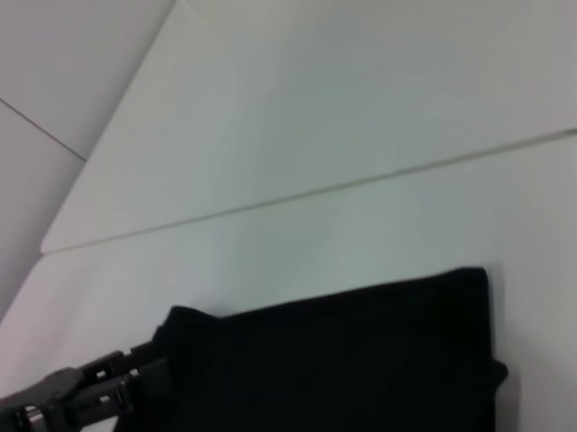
Who's closer to the camera, the point at x=555, y=400 or the point at x=186, y=202?
The point at x=555, y=400.

How far back from the lens is the point at x=361, y=360? In centimetres, please.
32.1 cm.

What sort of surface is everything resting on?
A plain white surface with a seam

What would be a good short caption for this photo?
Robot gripper beside a dark, cloth-like item

How far does the camera sit from the point at x=541, y=367? In centimetres, please.
26.0 cm.

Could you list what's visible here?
Black fabric-like item, black gripper, white surface

